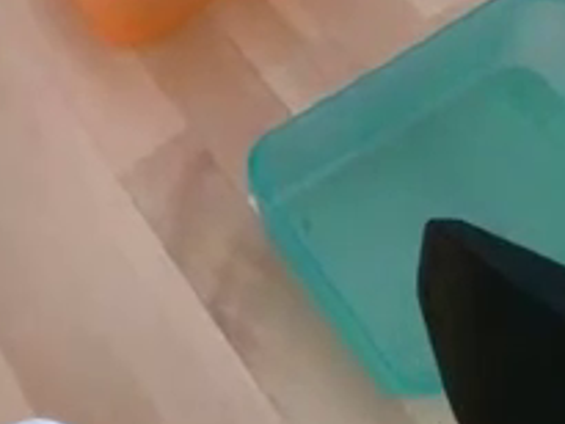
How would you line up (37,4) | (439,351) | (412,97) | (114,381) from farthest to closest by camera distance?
(37,4)
(412,97)
(114,381)
(439,351)

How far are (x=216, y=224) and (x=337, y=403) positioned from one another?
0.336ft

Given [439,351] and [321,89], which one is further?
[321,89]

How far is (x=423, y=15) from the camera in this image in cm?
51.2

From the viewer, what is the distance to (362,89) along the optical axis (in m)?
0.419

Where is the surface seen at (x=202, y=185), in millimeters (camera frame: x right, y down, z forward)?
(-42, -14, 465)

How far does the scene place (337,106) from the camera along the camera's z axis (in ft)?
1.367

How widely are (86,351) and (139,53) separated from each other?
6.67 inches

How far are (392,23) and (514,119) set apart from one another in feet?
0.272

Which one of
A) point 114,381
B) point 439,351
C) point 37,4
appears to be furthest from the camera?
point 37,4

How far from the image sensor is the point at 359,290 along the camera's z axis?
44.6 centimetres

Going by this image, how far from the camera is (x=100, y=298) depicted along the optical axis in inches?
17.26

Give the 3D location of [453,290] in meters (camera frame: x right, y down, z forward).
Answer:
(0.018, 0.008, 0.106)

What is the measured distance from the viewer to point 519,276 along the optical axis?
0.097 m

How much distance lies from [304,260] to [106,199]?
10.6cm

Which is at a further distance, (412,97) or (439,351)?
(412,97)

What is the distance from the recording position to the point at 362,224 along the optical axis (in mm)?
458

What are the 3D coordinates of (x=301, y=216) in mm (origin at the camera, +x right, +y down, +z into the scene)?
(8, 1, 458)

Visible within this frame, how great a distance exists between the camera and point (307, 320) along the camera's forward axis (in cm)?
44.1

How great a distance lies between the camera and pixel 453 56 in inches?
17.72

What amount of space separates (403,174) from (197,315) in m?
0.126

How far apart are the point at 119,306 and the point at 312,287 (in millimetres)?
93

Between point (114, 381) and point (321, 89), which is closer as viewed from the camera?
point (114, 381)
